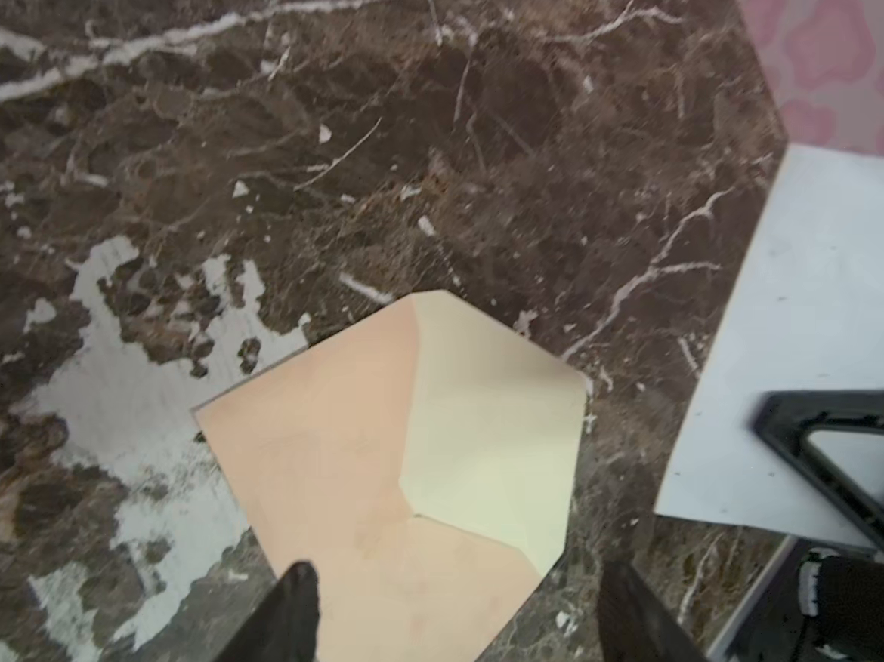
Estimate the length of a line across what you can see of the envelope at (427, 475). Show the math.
Real size ~ 16.0 cm
Endpoints: (349, 327), (505, 623)
Size in pixels = sqrt((505 - 349)**2 + (623 - 327)**2) = 335 px
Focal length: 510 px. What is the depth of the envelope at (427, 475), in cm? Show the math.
Depth = focal length * real size / size in pixels = 510 * 16.0 / 335 = 24.4 cm
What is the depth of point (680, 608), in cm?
32.5
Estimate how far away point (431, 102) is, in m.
0.299
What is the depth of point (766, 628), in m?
0.350
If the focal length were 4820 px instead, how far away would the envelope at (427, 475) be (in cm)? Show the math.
Depth = focal length * real size / size in pixels = 4820 * 16.0 / 335 = 230.2 cm
